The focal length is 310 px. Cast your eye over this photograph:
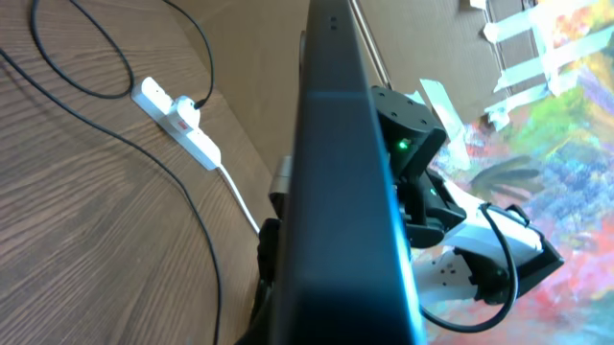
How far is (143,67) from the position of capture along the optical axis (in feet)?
1.89

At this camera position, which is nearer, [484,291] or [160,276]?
[160,276]

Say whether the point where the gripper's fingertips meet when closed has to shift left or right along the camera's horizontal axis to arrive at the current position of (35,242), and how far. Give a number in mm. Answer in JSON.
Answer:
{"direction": "left", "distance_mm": 247}

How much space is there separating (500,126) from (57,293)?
1107 millimetres

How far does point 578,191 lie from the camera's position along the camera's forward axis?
3.446 ft

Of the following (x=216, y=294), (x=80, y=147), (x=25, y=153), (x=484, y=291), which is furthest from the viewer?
(x=216, y=294)

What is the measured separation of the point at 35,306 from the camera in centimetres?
26.0

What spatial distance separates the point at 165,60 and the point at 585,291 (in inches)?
65.85

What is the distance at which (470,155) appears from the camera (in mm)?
1010

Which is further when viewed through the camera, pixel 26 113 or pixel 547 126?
pixel 547 126

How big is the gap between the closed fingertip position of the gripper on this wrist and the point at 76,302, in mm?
306

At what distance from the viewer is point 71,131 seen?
0.37 m

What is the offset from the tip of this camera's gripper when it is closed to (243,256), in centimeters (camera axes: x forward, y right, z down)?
(51.7, -12.6, 13.0)

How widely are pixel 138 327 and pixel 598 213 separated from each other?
1.41 m

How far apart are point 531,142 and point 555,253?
28.88 inches

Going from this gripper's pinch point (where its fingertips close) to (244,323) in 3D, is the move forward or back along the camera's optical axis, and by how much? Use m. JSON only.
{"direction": "back", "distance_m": 0.029}

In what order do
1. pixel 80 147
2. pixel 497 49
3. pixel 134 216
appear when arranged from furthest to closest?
pixel 497 49 → pixel 134 216 → pixel 80 147

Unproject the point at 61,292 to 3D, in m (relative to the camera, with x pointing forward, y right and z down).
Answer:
(0.283, -0.226, 0.110)

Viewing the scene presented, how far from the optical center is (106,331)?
305 millimetres

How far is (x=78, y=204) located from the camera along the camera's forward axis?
336 millimetres

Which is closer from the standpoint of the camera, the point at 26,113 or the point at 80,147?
the point at 26,113

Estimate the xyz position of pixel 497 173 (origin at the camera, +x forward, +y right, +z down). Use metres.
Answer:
(1.036, 0.634, 0.003)

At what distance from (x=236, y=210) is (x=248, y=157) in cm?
24.9

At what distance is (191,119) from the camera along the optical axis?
1.795 ft

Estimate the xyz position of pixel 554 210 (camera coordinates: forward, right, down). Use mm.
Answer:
(1083, 868, 131)

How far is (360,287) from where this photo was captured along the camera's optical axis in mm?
46

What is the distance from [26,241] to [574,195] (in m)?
1.40
